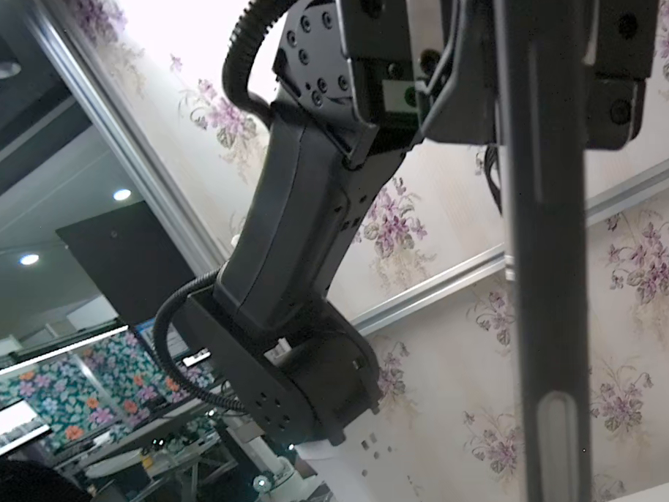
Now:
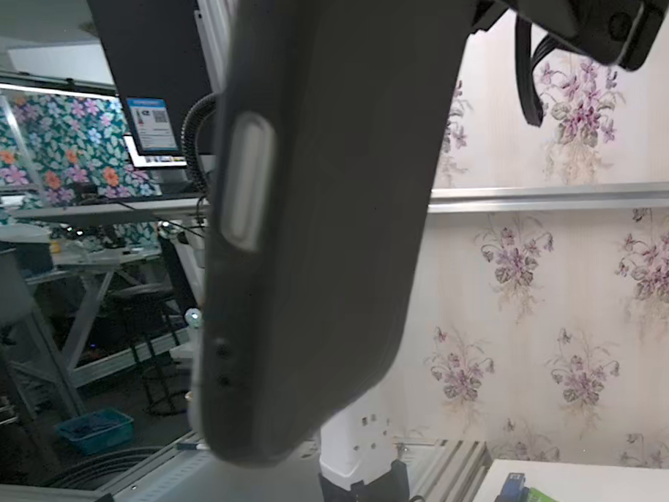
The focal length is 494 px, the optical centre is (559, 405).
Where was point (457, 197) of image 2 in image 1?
[436, 284]
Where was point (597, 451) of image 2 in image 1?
[660, 467]
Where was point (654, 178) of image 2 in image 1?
[614, 182]
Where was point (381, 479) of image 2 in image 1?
out of view
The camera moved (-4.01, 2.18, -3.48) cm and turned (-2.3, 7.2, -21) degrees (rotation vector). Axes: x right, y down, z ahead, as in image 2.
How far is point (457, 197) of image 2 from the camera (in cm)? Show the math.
In image 1: (436, 284)
Lens distortion: small, but non-square pixels can throw off triangulation
Estimated depth ~ 69.4 cm
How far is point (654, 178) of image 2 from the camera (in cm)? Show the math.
In image 1: (614, 182)
Lens distortion: small, but non-square pixels can throw off triangulation
Estimated depth ~ 68.0 cm
